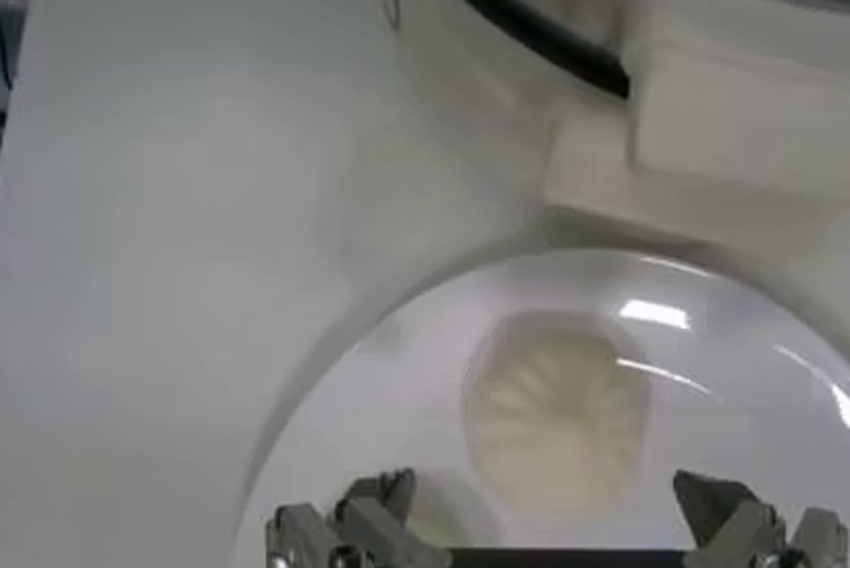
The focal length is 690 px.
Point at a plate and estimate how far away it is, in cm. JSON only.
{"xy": [786, 458], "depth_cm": 32.2}
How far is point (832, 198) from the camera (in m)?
0.156
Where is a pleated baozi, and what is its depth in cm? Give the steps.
Location: (560, 417)
Endpoints: (556, 313), (556, 514)
Size in the image = 514 - 313 = 201 px
True size ≈ 9.3 cm
Distance from the camera = focal length · true size / size in the image = 690 · 9.3 / 201 = 31.9 cm
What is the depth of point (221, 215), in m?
0.334
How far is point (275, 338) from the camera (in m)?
0.325
